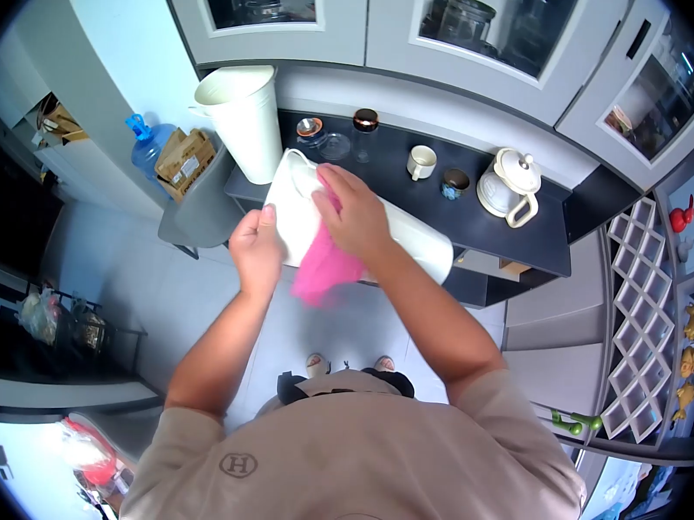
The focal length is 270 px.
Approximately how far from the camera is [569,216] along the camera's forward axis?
751mm

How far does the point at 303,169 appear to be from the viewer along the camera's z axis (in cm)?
36.7

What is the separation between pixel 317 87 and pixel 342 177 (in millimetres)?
532

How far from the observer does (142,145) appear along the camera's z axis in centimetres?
78.1

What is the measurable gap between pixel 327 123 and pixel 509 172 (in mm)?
566

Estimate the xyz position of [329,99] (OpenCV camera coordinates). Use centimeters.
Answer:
(-5.3, -48.8, 70.5)

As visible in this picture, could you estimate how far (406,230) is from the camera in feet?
1.414

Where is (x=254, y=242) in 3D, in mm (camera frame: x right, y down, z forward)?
(-114, -21, 317)

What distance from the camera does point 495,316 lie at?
149.3cm

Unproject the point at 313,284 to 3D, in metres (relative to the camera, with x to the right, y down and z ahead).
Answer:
(-0.052, 0.038, 0.405)

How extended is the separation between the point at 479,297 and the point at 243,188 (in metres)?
1.361

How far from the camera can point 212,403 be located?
29.8 centimetres

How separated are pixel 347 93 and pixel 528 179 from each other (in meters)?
0.576

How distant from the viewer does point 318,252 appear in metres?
0.373

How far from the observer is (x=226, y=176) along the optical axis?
29.72 inches

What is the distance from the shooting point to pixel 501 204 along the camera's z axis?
70.0 cm
